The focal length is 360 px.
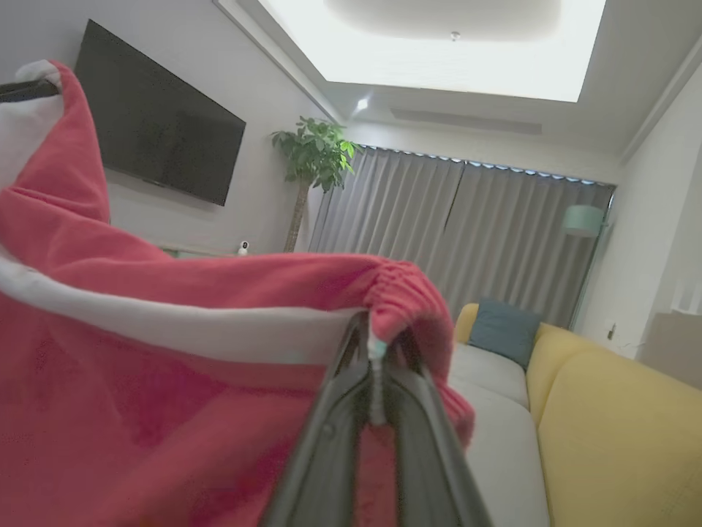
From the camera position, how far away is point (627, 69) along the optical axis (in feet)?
7.41

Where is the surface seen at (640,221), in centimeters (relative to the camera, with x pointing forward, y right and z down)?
(207.7, 176.1, -26.1)

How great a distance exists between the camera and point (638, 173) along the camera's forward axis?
2575 millimetres

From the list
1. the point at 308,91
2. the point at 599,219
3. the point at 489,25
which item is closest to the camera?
the point at 489,25

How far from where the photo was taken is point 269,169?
359.7cm

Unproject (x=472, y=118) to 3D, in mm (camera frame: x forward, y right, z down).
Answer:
(3633, 1217, -1445)

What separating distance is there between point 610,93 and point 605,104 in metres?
0.14

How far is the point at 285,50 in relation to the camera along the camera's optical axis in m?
3.39

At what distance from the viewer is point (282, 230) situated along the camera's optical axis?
13.035ft

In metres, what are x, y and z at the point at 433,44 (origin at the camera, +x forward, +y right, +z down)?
(2.949, 0.658, -1.741)

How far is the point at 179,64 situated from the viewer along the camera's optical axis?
261.4 centimetres

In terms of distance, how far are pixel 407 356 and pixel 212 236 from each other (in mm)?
3335

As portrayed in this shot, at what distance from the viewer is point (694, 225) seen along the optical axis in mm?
1442

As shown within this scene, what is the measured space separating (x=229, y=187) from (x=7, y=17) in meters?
1.63

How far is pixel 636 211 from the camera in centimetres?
224.9

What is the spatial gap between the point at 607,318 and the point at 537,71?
6.340ft

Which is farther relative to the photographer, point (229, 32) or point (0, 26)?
point (229, 32)

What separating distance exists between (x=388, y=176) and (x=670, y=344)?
11.022 feet

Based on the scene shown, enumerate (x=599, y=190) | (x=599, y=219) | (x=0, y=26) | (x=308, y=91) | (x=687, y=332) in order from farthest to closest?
(x=308, y=91), (x=599, y=190), (x=599, y=219), (x=0, y=26), (x=687, y=332)

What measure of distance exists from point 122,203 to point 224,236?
0.90 meters

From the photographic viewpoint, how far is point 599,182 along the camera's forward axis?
331.2 cm

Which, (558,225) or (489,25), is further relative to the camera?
(558,225)

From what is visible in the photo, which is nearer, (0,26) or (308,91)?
(0,26)
